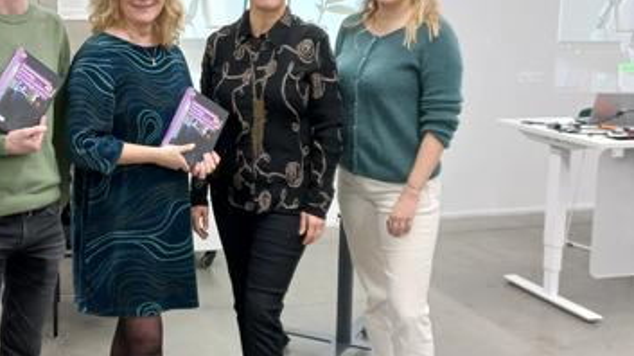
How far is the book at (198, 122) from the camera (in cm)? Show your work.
Endpoints: (219, 105), (188, 167)
Real size ~ 19.4 cm
Size in pixels = sqrt((219 - 188)**2 + (167 - 105)**2) = 69 px
Focal length ~ 910 px
Depth = focal length * real size / size in pixels = 910 * 19.4 / 69 = 255.9 cm
